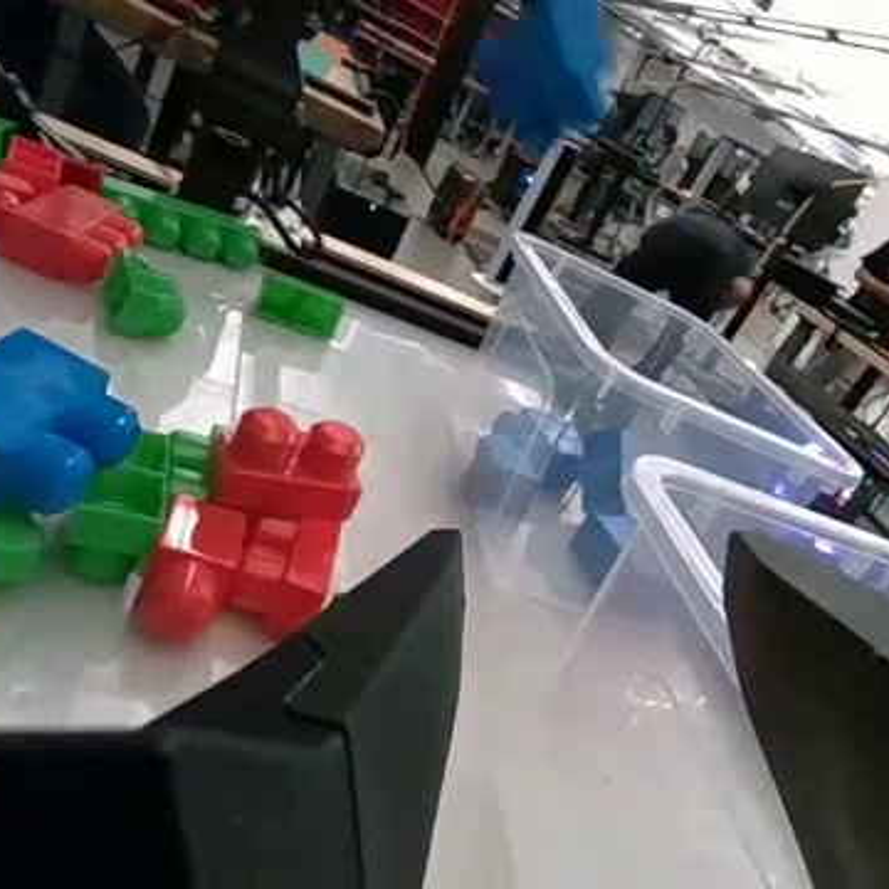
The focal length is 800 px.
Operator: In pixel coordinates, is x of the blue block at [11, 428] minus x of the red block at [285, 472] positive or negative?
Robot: negative
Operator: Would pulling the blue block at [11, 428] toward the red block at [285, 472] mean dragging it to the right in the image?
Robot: yes
